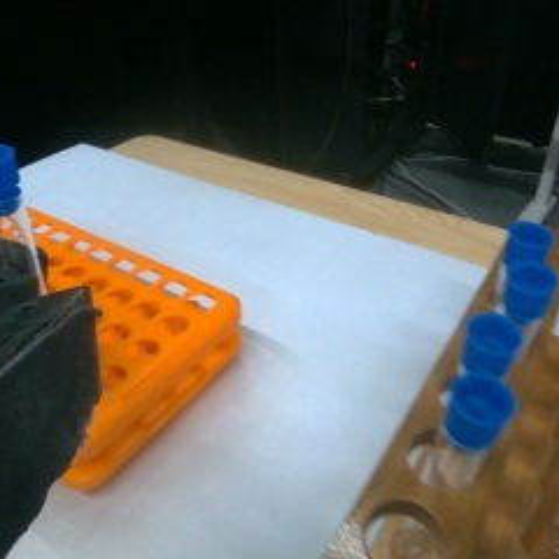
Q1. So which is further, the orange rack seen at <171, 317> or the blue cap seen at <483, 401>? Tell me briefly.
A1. The farther one is the orange rack.

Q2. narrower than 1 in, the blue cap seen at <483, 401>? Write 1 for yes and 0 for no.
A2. 1

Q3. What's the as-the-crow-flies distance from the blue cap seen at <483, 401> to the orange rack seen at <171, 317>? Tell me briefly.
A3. The distance is about 7 in.

